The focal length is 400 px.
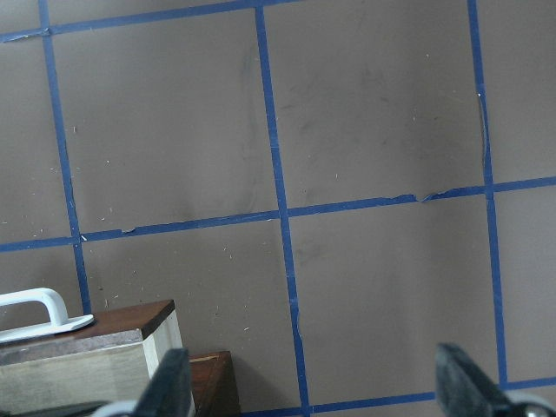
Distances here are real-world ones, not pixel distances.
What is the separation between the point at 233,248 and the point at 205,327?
0.102m

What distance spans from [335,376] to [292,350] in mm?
61

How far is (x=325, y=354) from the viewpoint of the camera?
1.572 ft

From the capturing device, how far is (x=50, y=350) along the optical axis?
323 mm

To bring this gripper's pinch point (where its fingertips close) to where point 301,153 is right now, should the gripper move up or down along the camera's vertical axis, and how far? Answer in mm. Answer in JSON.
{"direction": "up", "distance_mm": 122}

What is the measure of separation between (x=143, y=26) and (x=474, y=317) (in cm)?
50.7

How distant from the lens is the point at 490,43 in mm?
449

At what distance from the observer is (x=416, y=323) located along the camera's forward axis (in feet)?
1.558

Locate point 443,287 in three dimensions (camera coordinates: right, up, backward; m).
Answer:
(0.192, -0.091, -0.471)

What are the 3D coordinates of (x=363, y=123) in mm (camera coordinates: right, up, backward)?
(96, 98, -458)

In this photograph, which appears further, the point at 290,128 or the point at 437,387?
the point at 290,128

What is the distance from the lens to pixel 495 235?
466mm

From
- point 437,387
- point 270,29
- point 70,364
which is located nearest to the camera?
point 437,387

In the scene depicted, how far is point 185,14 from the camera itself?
17.74 inches

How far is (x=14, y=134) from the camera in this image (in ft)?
1.520

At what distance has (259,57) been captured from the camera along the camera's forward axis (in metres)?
0.453

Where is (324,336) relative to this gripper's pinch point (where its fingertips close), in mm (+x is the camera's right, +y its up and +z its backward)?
(41, -92, -317)

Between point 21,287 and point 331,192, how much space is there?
0.383 meters

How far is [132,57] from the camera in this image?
455 mm

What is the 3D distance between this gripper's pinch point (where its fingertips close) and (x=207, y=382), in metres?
0.290

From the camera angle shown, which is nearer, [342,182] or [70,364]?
[70,364]

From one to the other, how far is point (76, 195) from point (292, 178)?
25.1cm

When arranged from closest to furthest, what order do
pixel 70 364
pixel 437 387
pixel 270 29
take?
1. pixel 437 387
2. pixel 70 364
3. pixel 270 29

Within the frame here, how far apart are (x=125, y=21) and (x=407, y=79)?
32.4 centimetres

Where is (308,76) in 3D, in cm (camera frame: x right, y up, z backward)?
(3.3, 15.0, -45.4)

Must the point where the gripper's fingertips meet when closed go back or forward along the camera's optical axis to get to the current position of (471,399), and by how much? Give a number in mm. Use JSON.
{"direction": "back", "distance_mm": 43}
